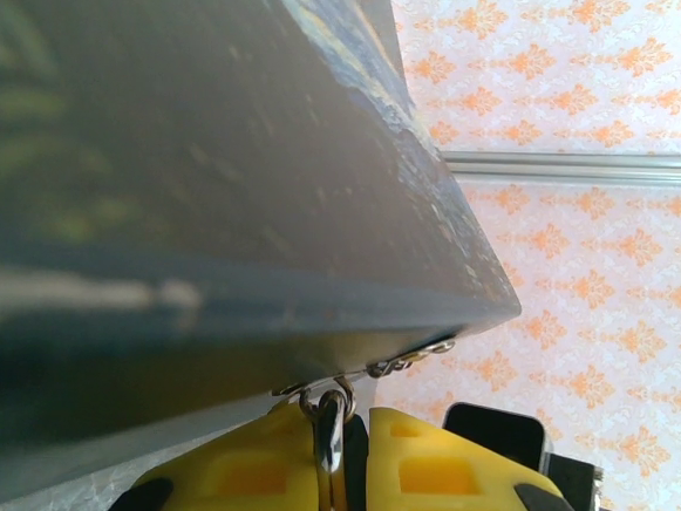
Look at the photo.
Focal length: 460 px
Input: I want to know how far the surface at (238, 450) is from the camera.
Output: The range from the camera to the surface at (238, 450) is 0.072 m.
Input: which of the surface at (523, 408) and the padlock located at (333, 448) does the camera see from farther away
Output: Between the padlock located at (333, 448) and the surface at (523, 408), the one that lies farther from the camera is the surface at (523, 408).
Input: does the camera sit more than 1 m from the surface at (494, 219)
Output: No
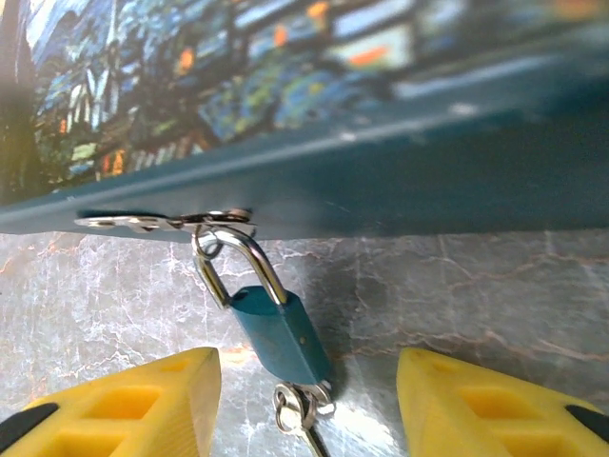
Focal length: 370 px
Input: I want to know how far the metal hasp located at (163, 222) is from the camera.
Output: The range from the camera to the metal hasp located at (163, 222) is 0.073 m.
Input: which of the silver key located at (303, 419) and the surface at (520, 347) does the camera see from farther away
Output: Between the surface at (520, 347) and the silver key located at (303, 419), the one that lies farther from the camera is the silver key located at (303, 419).
Input: does the camera sit more than 0.05 m from the small teal padlock located at (281, 337)
Output: Yes
